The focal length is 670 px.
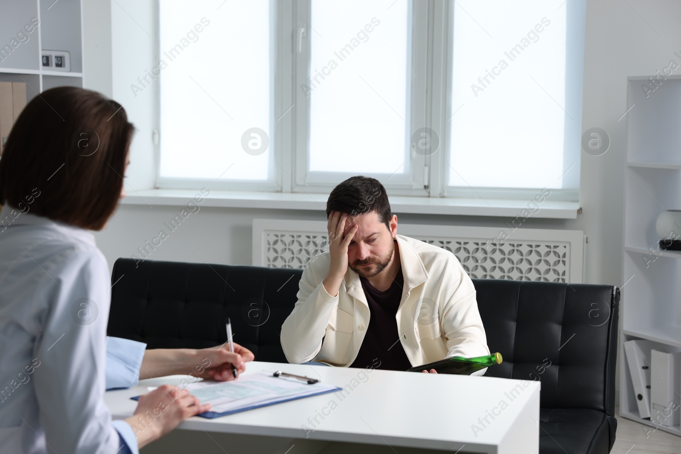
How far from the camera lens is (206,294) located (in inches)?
92.7

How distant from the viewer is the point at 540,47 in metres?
3.48

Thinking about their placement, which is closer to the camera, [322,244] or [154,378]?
[154,378]

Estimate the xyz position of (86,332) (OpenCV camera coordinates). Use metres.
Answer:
(-0.35, 0.15, 0.93)

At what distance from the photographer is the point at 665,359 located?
2928 mm

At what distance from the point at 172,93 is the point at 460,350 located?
111 inches

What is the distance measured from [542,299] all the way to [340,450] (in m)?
0.90

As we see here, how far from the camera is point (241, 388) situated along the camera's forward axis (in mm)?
1369

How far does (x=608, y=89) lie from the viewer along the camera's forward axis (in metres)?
3.21

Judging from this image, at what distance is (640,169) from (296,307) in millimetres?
1889

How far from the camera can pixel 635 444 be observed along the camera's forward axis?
2779 millimetres

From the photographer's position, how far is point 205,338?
7.63 feet

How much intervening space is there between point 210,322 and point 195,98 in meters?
2.01

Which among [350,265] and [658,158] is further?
[658,158]

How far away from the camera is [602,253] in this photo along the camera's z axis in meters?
3.29

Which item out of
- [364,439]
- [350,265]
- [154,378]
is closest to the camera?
[364,439]

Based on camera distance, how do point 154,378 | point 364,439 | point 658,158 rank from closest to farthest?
point 364,439, point 154,378, point 658,158

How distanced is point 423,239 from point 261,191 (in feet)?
3.53

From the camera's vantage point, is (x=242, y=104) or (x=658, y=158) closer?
(x=658, y=158)

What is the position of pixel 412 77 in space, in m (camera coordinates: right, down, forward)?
(0.39, -0.82, 3.65)

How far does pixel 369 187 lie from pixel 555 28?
78.5 inches

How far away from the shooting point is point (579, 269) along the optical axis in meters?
3.23

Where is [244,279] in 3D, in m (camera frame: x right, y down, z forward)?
(-0.33, 0.18, 2.34)
